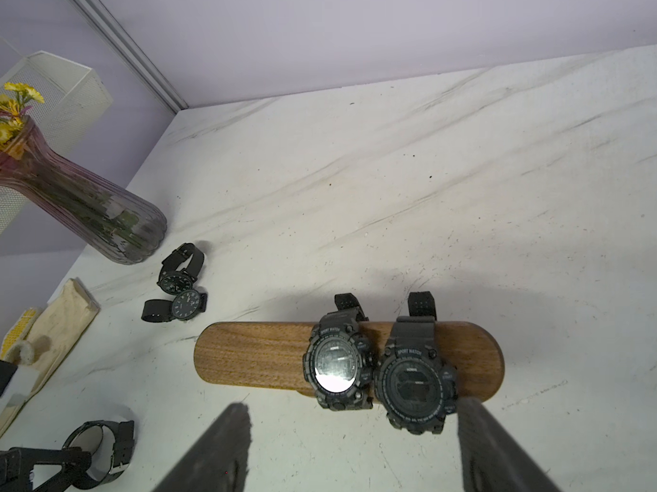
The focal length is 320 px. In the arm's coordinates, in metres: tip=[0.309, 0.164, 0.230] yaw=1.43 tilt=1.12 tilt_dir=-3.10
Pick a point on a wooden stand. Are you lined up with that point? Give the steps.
Wooden stand: at (242, 353)
Spot straight below the gripper: (444, 460)
Offset right in the image ≈ -0.146 m
Offset up in the image ≈ 0.068 m
Image right, in the arm's axes = (cos(yaw), sin(yaw)) = (cos(1.43), sin(1.43)) = (0.140, 0.990)
Image up, in the arm's axes = (-sin(yaw), cos(yaw)) = (-0.990, 0.140)
Move = offset right × image right + offset up × image up = -0.146 × (0.140, 0.990) + 0.068 × (-0.990, 0.140) = (-0.088, -0.135) m
New position = tip + move = (0.309, 0.164) + (-0.088, -0.135) = (0.221, 0.029) m
Distance to move = √((-0.088)² + (-0.135)²) = 0.161 m
Lined up (within 0.02 m)? 0.161 ≥ 0.02, so no
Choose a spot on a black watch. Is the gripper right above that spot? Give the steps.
Black watch: at (175, 282)
Spot straight below the gripper: (444, 460)
Offset right in the image ≈ -0.325 m
Offset up in the image ≈ 0.190 m
Image right, in the arm's axes = (cos(yaw), sin(yaw)) = (cos(1.43), sin(1.43)) = (0.140, 0.990)
Image up, in the arm's axes = (-sin(yaw), cos(yaw)) = (-0.990, 0.140)
Move = offset right × image right + offset up × image up = -0.325 × (0.140, 0.990) + 0.190 × (-0.990, 0.140) = (-0.234, -0.295) m
New position = tip + move = (0.309, 0.164) + (-0.234, -0.295) = (0.075, -0.131) m
Distance to move = √((-0.234)² + (-0.295)²) = 0.377 m
Lined up (within 0.02 m)? 0.377 ≥ 0.02, so no
